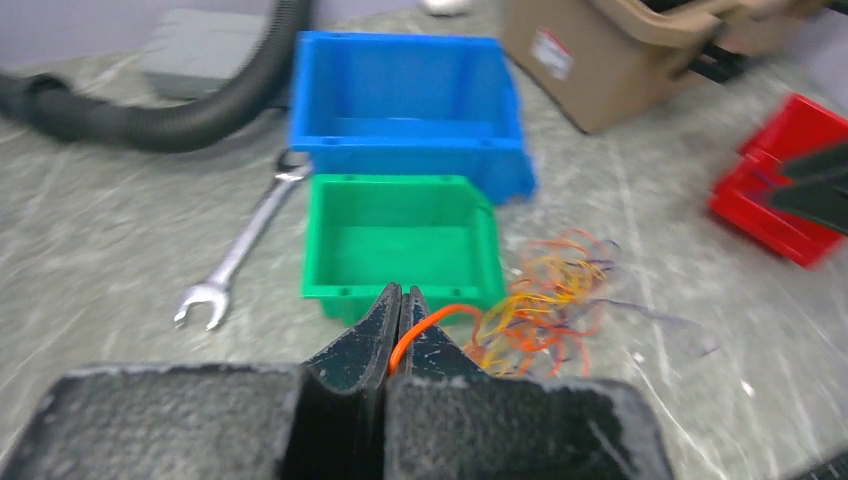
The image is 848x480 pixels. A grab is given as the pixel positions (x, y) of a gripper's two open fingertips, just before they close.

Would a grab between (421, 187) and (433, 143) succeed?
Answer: Yes

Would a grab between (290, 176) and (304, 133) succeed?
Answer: No

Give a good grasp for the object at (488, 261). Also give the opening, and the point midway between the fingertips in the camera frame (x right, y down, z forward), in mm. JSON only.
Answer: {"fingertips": [[271, 125], [340, 119]], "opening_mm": 65, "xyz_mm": [-113, -117, 417]}

